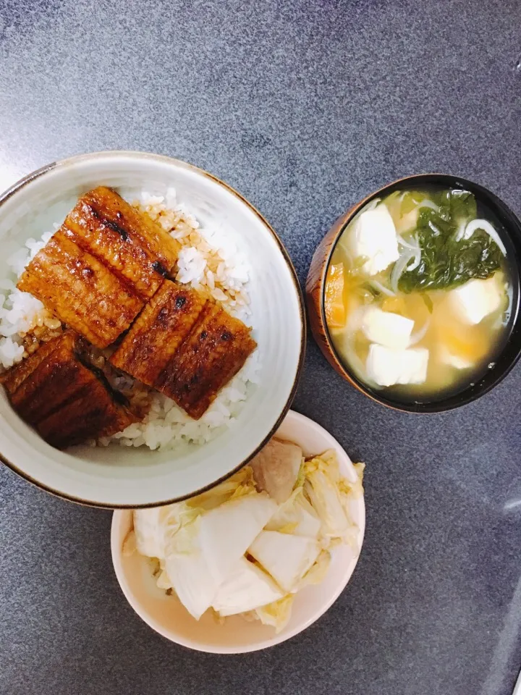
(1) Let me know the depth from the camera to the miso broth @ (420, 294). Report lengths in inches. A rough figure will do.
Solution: around 15in
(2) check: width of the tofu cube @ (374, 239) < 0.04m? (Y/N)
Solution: Y
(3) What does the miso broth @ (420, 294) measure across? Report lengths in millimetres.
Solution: around 89mm
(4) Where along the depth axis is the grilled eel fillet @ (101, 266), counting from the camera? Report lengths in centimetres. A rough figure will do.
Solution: around 37cm
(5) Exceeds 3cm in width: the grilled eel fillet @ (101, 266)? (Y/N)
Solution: Y
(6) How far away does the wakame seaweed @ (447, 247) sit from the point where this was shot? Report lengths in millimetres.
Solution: around 389mm
